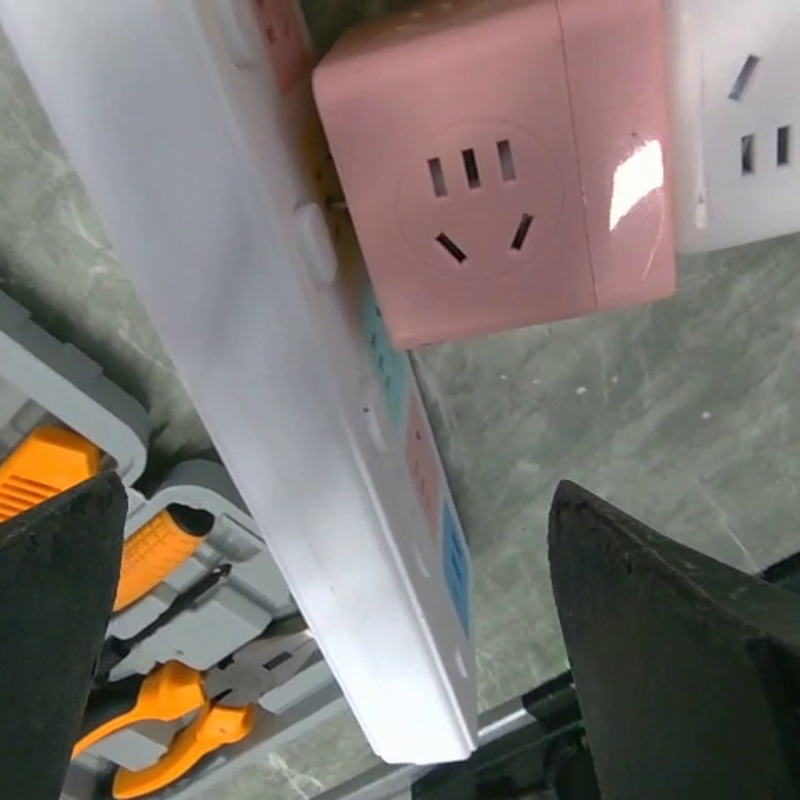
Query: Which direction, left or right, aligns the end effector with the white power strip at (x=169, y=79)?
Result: left
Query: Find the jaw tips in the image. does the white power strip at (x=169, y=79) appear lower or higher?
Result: Higher.
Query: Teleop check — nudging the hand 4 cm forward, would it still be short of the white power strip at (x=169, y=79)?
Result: Nope.
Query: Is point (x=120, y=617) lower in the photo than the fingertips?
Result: Yep.
